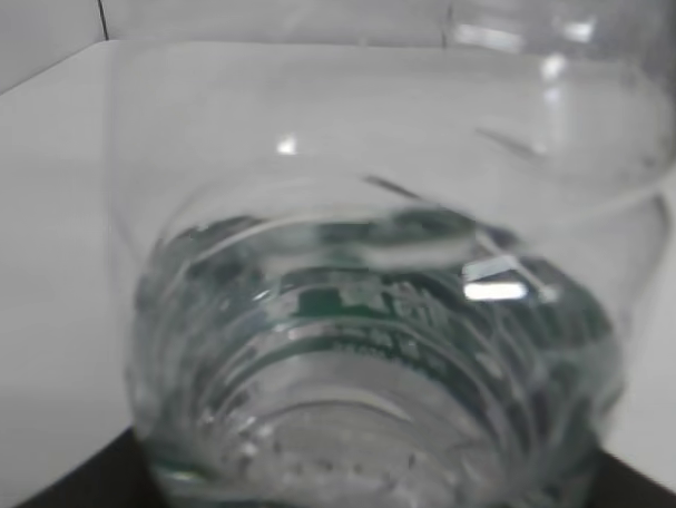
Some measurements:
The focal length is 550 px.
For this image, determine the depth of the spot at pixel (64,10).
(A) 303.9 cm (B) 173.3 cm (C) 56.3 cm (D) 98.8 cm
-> (C)
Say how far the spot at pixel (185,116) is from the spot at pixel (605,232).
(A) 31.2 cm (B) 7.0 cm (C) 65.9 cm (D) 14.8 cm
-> (A)
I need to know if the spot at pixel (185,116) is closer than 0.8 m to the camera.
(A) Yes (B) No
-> (A)
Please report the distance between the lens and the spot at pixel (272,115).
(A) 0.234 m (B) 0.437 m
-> (B)
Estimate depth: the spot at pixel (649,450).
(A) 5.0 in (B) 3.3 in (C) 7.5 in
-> (C)
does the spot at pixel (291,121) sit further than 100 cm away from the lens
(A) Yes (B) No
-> (B)
